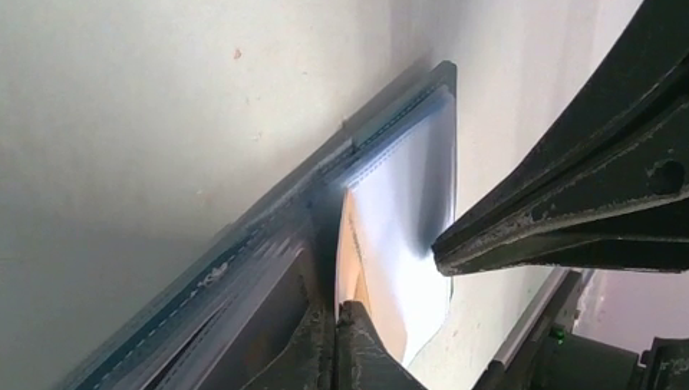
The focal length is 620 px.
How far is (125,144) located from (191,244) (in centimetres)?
2.7

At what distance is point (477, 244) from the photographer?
184mm

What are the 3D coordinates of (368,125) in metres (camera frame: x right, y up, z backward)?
(0.007, 0.019, -0.172)

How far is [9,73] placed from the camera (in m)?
0.09

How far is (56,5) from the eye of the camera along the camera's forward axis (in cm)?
9.2

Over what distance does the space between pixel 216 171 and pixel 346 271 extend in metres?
0.05

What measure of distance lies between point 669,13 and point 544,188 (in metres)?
0.05

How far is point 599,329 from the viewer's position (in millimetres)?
731

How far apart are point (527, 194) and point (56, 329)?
0.406ft

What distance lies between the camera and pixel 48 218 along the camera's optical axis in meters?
0.10

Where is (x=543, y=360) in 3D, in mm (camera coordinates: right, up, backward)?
(134, -112, -408)

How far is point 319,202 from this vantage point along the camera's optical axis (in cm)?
15.1

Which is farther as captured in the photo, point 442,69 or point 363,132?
point 442,69

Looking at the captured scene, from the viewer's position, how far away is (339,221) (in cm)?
15.6

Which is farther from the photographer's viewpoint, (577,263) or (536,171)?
(577,263)

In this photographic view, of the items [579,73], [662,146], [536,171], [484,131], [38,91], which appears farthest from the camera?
[579,73]

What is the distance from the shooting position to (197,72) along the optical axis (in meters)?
0.12

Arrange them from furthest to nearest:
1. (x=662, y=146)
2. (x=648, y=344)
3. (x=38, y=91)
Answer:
1. (x=648, y=344)
2. (x=662, y=146)
3. (x=38, y=91)

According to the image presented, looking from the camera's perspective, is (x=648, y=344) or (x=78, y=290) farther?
(x=648, y=344)

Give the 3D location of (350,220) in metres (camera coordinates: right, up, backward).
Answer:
(0.002, -0.007, -0.160)

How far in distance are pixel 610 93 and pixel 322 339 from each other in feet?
0.31

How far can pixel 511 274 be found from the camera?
349mm

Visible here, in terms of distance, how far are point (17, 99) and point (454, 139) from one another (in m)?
0.14
